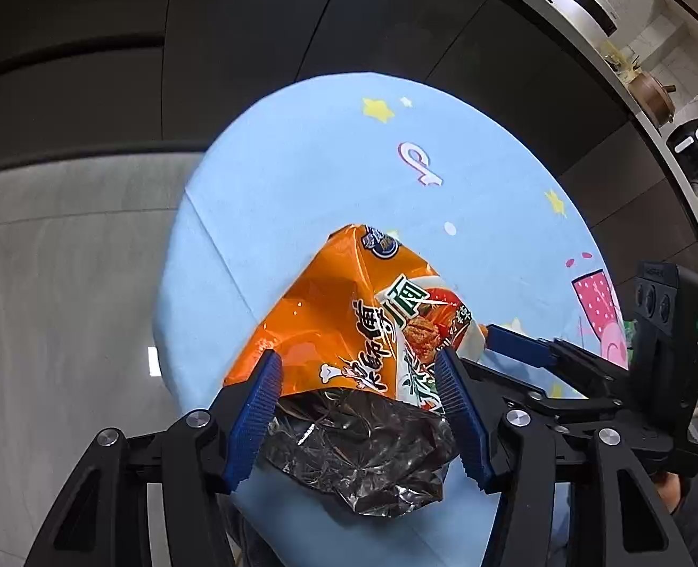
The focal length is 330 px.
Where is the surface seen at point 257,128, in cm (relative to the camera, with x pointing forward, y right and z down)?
(23.2, -7.3, -12.2)

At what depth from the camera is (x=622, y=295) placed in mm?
1080

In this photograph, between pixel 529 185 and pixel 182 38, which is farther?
pixel 182 38

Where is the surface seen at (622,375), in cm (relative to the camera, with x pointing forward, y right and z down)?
(15.4, 18.1, 6.3)

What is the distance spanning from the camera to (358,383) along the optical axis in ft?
0.447

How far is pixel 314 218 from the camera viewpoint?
22.0cm

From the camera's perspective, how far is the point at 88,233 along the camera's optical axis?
634 millimetres

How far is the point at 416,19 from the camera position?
0.557 m

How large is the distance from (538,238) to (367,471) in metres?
0.314

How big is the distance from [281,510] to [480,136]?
1.440 ft

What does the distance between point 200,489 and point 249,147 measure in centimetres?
22.6

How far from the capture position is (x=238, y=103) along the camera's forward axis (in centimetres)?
71.0

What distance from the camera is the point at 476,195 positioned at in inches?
12.20

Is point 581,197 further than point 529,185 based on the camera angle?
Yes

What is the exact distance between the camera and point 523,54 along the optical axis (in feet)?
2.154

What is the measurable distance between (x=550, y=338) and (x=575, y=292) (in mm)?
100

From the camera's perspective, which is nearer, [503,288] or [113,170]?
[503,288]

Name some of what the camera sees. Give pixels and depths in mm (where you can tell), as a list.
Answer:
- orange noodle wrapper (349, 335): 150 mm
- counter (569, 6)
- light blue cartoon cloth (317, 175): 237 mm
